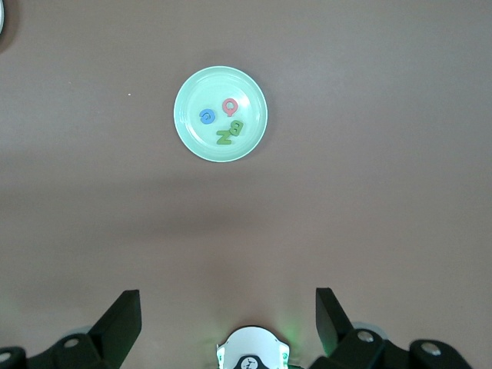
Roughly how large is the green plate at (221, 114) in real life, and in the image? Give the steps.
Physical size ≈ 19.9 cm
Edges: (220, 66), (220, 161)
Size in pixels = 161 - 66 = 95 px
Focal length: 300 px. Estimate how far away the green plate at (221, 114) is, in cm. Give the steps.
Distance from the camera = focal length · physical size / size in pixels = 300 · 19.9 / 95 = 62.8 cm
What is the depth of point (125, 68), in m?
0.639
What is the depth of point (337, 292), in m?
0.735
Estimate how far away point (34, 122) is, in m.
0.674
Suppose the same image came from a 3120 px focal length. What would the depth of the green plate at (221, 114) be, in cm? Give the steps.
Distance from the camera = focal length · physical size / size in pixels = 3120 · 19.9 / 95 = 653.6 cm
